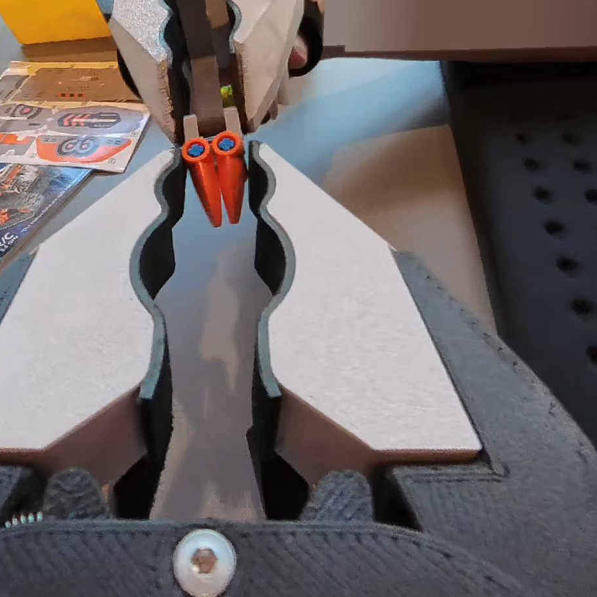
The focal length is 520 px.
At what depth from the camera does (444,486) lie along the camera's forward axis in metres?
0.068

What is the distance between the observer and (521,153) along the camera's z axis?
0.970ft

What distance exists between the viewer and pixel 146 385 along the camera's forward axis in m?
0.073

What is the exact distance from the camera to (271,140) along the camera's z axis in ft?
1.136

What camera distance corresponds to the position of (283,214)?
104 millimetres

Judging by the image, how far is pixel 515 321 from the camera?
253mm

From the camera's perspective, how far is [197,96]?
0.455 feet

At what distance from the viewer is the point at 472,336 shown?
0.281 ft

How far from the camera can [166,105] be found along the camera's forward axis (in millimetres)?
141
